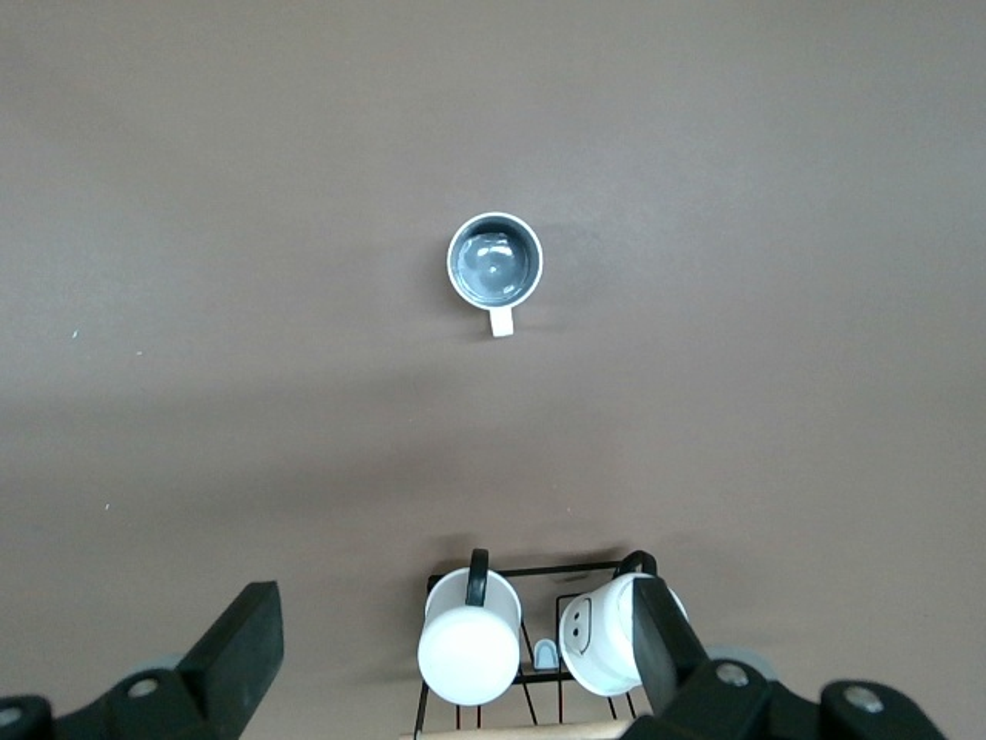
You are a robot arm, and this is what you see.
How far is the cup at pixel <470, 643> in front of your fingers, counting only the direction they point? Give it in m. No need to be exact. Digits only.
0.31
